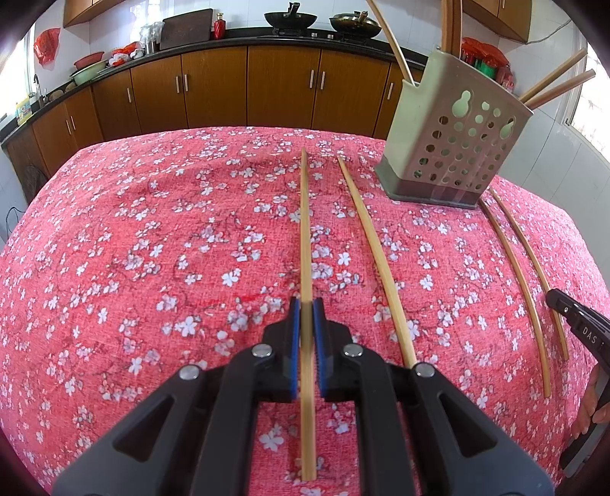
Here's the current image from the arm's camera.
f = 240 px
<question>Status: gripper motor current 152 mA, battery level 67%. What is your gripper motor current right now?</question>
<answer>My gripper motor current is 152 mA.</answer>
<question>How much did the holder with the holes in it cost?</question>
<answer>I can't tell what the holder cost from this picture.</answer>
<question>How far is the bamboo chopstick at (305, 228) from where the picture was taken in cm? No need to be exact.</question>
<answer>around 16cm</answer>
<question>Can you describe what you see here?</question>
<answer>In a kitchen with brown cabinets, my dark gripper is over a table with a red floral cloth, where several thin wooden sticks lie near a perforated holder with more sticks in it, and a hand holds a black device at the right edge.</answer>
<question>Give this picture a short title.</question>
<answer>Gripping sticks on a floral tablecloth</answer>
